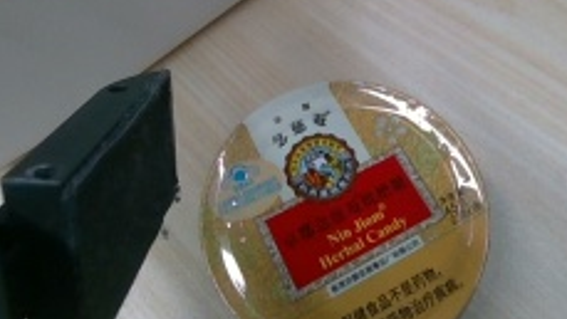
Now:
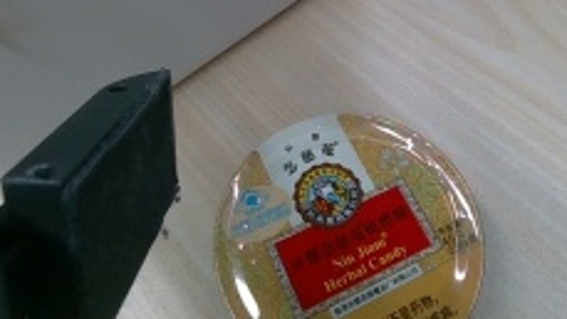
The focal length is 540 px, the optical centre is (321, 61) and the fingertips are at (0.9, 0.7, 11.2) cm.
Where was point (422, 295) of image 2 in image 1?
[424, 268]
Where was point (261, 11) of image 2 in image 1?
out of view
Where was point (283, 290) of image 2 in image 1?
[276, 268]
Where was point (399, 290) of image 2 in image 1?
[400, 264]
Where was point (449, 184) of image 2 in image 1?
[450, 151]
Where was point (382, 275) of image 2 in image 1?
[381, 249]
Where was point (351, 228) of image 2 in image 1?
[346, 201]
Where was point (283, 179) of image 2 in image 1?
[272, 152]
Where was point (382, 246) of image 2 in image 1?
[380, 218]
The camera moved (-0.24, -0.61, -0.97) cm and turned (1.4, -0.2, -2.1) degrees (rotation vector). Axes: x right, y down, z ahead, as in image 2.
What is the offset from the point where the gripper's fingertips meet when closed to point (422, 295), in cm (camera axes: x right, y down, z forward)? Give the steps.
Match in image 1: (424, 268)
Lens distortion: small
With the camera's turn undone = (424, 268) rotated by (-1.4, 0.2, 2.1) degrees = (419, 287)
Parallax in y = 287 - 295 = -8 px, too small to triangulate
Estimated depth ~ 13.0 cm
Right of the camera = (x - centre x) * depth / focal length = (422 - 321) * 13.0 / 540 = 2.4 cm
Down from the camera = (y - centre y) * depth / focal length = (295 - 61) * 13.0 / 540 = 5.6 cm
Offset = (right, down, depth) - fingertips = (2.4, 5.6, 13.0) - (0.9, 0.7, 11.2) = (1.5, 4.9, 1.8) cm
Is that point where the fingertips would close? no
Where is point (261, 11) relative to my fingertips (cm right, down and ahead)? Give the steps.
Match in image 1: out of view, so can't triangulate
Estimated depth ~ 19.5 cm
Right of the camera = (x - centre x) * depth / focal length = (261 - 321) * 19.5 / 540 = -2.2 cm
Down from the camera = (y - centre y) * depth / focal length = (11 - 61) * 19.5 / 540 = -1.8 cm
Offset = (right, down, depth) - fingertips = (-2.2, -1.8, 19.5) - (0.9, 0.7, 11.2) = (-3.1, -2.5, 8.3) cm
Is that point where the fingertips would close? no
